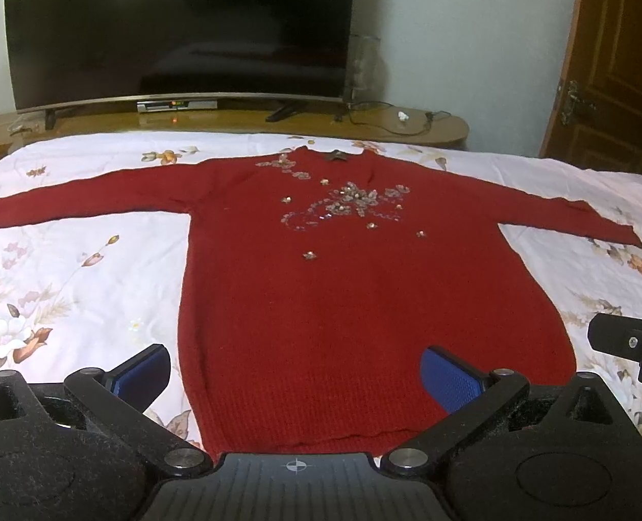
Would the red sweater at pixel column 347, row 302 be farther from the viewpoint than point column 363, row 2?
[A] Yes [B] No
B
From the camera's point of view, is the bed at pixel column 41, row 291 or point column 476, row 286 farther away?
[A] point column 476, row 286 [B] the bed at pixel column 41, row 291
A
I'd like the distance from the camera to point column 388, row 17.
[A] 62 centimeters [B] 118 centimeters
B
